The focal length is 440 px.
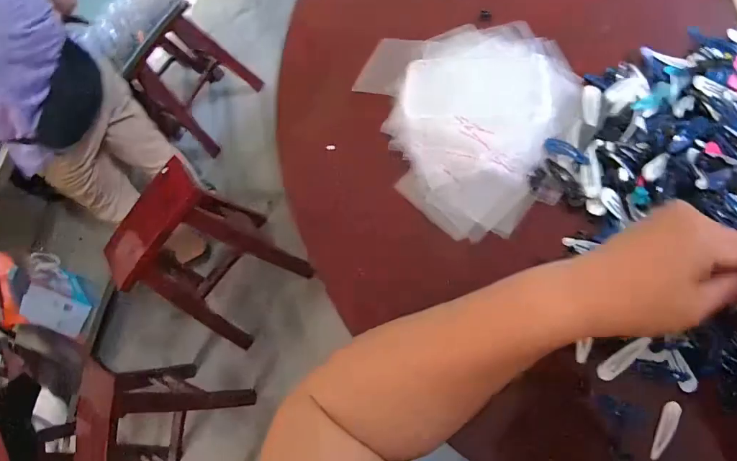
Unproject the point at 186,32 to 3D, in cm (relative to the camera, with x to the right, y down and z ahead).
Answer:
(-76.2, -72.3, 150.6)

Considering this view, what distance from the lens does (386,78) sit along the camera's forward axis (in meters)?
0.431

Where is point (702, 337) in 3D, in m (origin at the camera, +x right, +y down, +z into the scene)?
(0.238, 0.086, 0.251)

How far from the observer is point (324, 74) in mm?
471

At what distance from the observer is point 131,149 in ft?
3.667

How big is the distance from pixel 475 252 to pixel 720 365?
0.219 metres

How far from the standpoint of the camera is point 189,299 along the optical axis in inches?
45.61

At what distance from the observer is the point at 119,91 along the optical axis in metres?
1.072

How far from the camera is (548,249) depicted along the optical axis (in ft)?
1.090

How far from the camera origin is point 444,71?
404mm

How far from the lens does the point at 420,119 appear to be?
0.398 metres

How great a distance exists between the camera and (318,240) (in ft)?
1.363

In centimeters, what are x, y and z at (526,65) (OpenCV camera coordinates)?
(14.5, -15.8, 38.2)

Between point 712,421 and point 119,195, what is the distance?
142.8 cm

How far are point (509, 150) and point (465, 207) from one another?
62 millimetres
